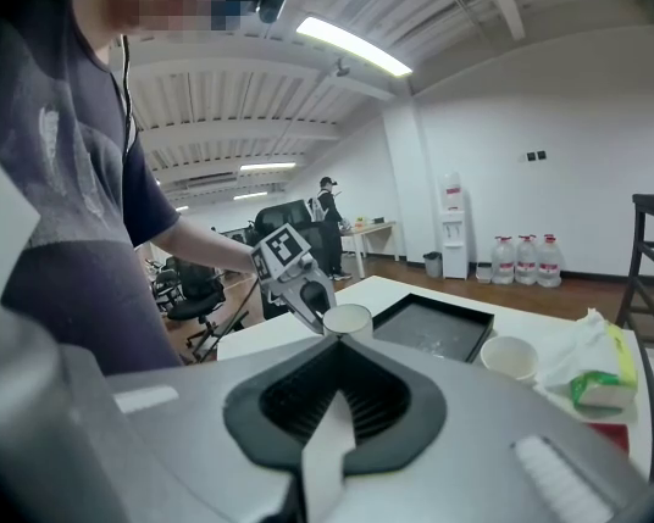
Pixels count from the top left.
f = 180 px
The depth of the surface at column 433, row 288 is 204 centimeters.
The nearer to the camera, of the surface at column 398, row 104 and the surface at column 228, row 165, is the surface at column 398, row 104.
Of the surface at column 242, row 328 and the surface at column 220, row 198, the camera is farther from the surface at column 220, row 198.
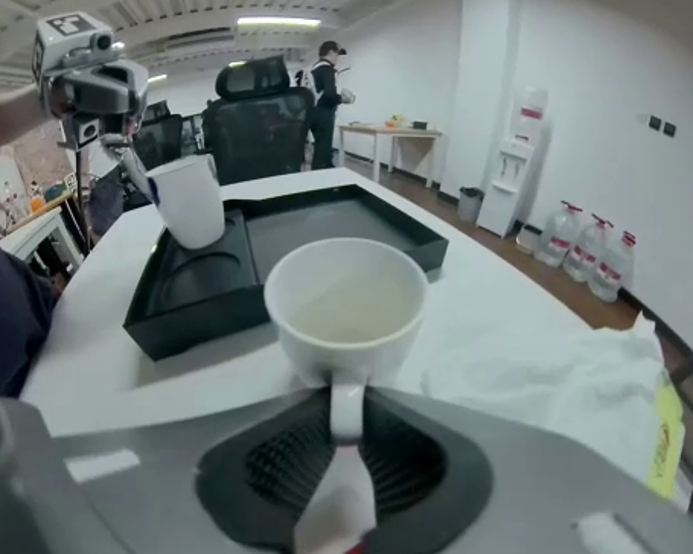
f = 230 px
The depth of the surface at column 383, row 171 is 369 centimeters.
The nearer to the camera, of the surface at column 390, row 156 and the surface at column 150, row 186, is the surface at column 150, row 186.
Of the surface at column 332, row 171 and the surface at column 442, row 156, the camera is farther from the surface at column 442, row 156.
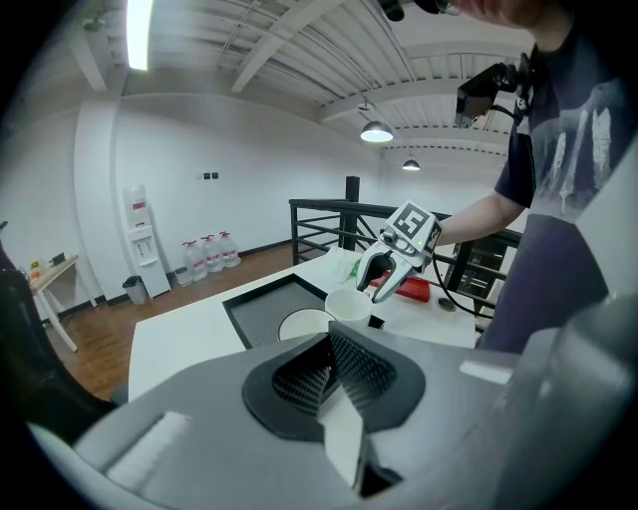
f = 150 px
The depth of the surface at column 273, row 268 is 225 centimeters.
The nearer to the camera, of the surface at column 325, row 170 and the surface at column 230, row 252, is the surface at column 230, row 252.
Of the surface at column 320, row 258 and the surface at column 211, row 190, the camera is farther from the surface at column 211, row 190.
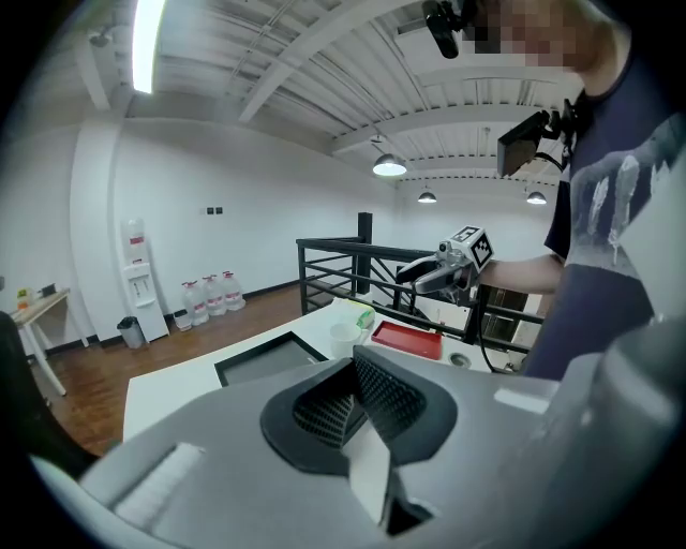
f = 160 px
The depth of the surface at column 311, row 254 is 301 centimeters.
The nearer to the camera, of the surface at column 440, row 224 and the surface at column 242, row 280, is the surface at column 242, row 280.
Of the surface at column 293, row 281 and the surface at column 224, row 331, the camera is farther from the surface at column 293, row 281.
